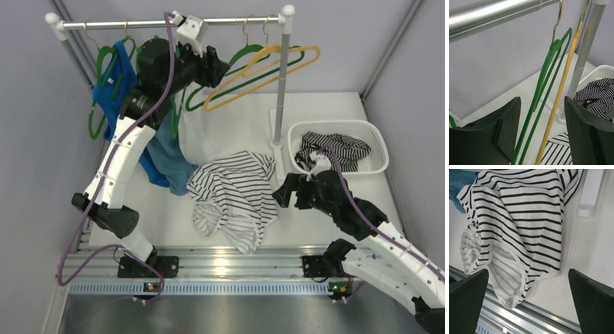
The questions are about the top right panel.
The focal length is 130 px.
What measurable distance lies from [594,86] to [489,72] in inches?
20.69

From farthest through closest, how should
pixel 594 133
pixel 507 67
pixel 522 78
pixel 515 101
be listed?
pixel 522 78 > pixel 507 67 > pixel 515 101 > pixel 594 133

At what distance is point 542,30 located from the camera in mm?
628

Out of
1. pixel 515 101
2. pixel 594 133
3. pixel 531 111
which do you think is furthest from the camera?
pixel 531 111

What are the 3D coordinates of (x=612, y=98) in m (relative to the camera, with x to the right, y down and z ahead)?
(0.397, 0.080, 0.630)

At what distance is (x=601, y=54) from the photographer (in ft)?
2.588

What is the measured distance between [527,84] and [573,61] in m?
0.346

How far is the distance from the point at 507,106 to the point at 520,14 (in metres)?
0.094

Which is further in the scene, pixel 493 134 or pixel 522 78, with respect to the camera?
pixel 522 78

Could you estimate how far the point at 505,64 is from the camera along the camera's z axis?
23.99 inches

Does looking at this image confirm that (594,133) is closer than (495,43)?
Yes

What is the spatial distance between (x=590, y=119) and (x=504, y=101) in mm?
633

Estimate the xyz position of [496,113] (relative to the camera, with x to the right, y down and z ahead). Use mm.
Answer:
(-25, 22, 96)

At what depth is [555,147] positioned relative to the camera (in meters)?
0.547

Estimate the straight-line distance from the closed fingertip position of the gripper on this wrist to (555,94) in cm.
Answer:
56.8

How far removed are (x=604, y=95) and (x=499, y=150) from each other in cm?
68.0

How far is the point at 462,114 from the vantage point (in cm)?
62.9

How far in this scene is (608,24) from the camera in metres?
0.666

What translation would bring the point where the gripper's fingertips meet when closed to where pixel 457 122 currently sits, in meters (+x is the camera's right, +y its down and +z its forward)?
(-0.162, 0.062, 0.133)

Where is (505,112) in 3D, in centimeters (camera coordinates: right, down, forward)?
(-1.9, 2.2, 9.8)

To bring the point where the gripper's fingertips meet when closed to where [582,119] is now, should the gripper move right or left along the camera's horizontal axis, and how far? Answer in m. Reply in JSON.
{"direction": "right", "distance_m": 0.020}

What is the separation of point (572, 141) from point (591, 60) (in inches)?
34.47

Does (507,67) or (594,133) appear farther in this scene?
(507,67)

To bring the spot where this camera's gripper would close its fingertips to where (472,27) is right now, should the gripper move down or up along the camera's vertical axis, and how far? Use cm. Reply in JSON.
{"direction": "up", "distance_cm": 6.6}

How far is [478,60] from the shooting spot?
51.0 centimetres

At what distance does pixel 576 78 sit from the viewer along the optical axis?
34.8 cm

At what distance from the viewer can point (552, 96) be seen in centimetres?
69.5
